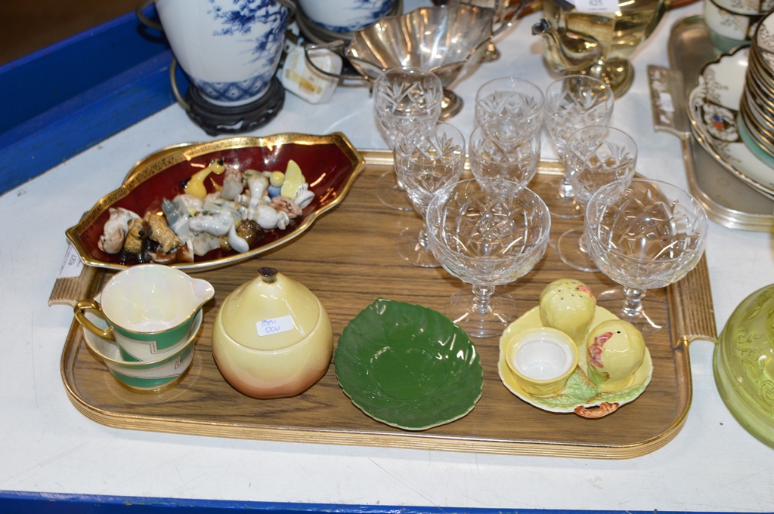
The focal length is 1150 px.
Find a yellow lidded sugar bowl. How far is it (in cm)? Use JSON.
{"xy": [272, 337], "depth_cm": 94.8}
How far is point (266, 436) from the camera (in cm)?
98.2
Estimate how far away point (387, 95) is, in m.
1.246
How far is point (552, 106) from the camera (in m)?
1.216
